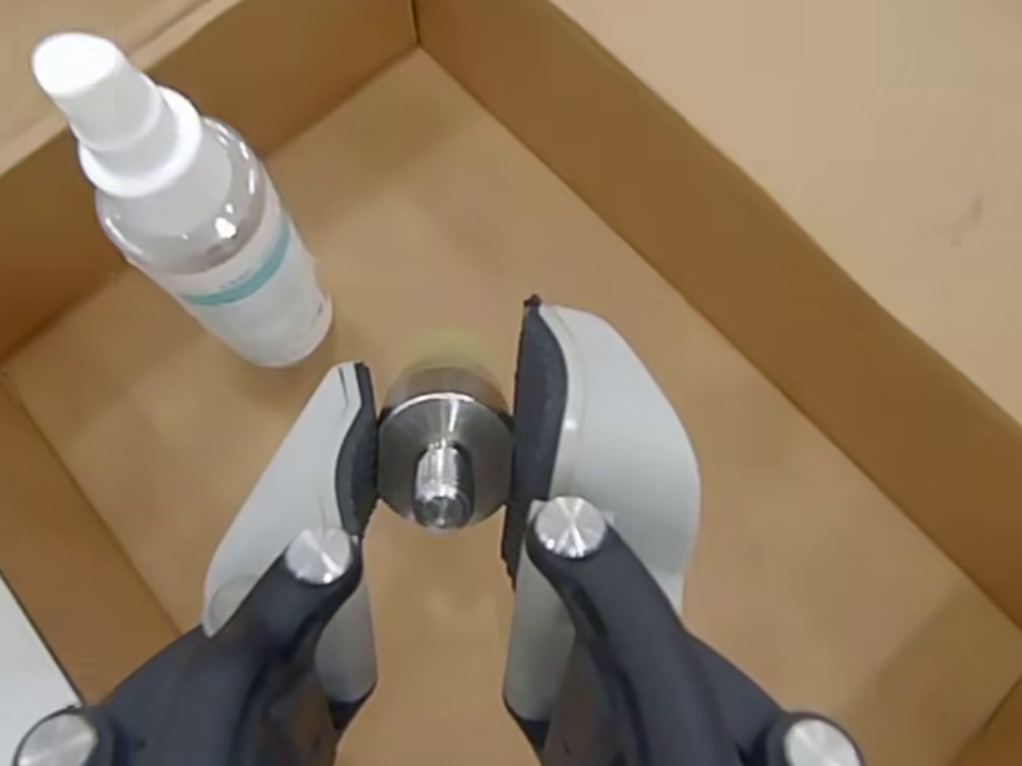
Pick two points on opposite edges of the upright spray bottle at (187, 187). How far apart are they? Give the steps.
Physical size ≈ 3.7 cm
Opposite edges: (114, 246), (246, 141)
Apparent size = √((246 − 114)² + (246 − 141)²) = 169 px
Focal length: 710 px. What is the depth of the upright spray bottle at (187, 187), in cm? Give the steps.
Depth = focal length × physical size / apparent size = 710 × 3.7 / 169 = 15.5 cm
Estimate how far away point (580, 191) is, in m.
0.26
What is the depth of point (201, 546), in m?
0.23
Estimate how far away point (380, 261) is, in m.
0.26
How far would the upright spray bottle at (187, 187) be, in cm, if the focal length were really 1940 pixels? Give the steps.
Depth = focal length × physical size / apparent size = 1940 × 3.7 / 169 = 42.5 cm
